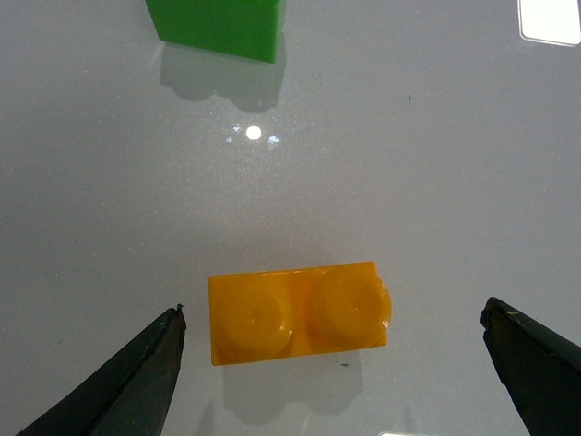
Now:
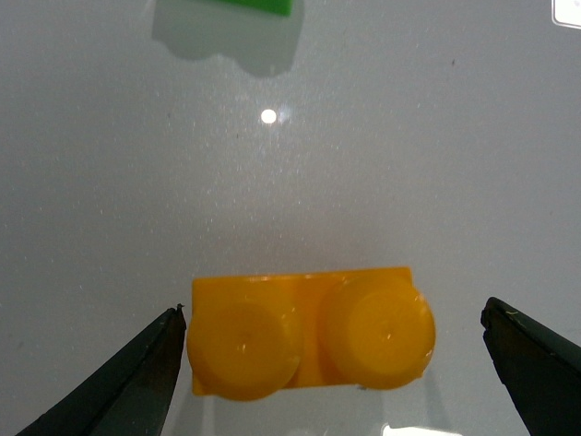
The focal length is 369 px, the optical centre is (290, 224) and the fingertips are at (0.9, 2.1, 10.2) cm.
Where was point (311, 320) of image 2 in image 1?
[300, 303]
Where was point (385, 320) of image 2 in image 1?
[353, 298]
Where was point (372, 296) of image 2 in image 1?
[343, 282]
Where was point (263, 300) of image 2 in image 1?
[264, 288]
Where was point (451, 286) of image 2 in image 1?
[416, 279]
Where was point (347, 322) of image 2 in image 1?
[326, 301]
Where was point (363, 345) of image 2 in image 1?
[338, 317]
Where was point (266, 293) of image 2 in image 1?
[266, 284]
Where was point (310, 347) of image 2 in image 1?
[300, 323]
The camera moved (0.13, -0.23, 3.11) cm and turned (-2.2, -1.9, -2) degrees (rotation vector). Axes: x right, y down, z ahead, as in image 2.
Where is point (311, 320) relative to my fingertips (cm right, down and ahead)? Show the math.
Match in image 1: (300, 303)
Lens distortion: small
Corrected for the turn = (300, 303) rotated by (2.2, 1.9, 2) degrees = (310, 289)
Parallax in y = 289 − 320 = -31 px
Pixels from centre = 289 − 224 = 65 px
Depth = (focal length × move down − pixels from centre × move ahead) ÷ parallax = (369 × (-0.23) − 65 × 3.11) ÷ (-31) = (-84.87 − 202.15) ÷ (-31) = -287.02 ÷ (-31) = 9.3 cm
Right of the camera = (x − centre x) × depth ÷ focal length = (311 − 290) × 9.3 ÷ 369 = 0.5 cm
Down from the camera = (y − centre y) × depth ÷ focal length = (320 − 224) × 9.3 ÷ 369 = 2.4 cm
Offset = (right, down, depth) − fingertips = (0.5, 2.4, 9.3) − (0.9, 2.1, 10.2) = (-0.4, 0.3, -0.9) cm
Between the fingers? yes
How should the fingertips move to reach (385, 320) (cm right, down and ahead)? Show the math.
Match in image 1: (353, 298)
Lens distortion: small
Corrected for the turn = (353, 298) rotated by (2.2, 1.9, 2) degrees = (363, 286)
Parallax in y = 286 − 320 = -34 px
Pixels from centre = 286 − 224 = 62 px
Depth = (focal length × move down − pixels from centre × move ahead) ÷ parallax = (369 × (-0.23) − 62 × 3.11) ÷ (-34) = (-84.87 − 192.82) ÷ (-34) = -277.69 ÷ (-34) = 8.2 cm
Right of the camera = (x − centre x) × depth ÷ focal length = (385 − 290) × 8.2 ÷ 369 = 2.1 cm
Down from the camera = (y − centre y) × depth ÷ focal length = (320 − 224) × 8.2 ÷ 369 = 2.1 cm
Offset = (right, down, depth) − fingertips = (2.1, 2.1, 8.2) − (0.9, 2.1, 10.2) = (1.2, 0.0, -2.0) cm
Between the fingers? maybe
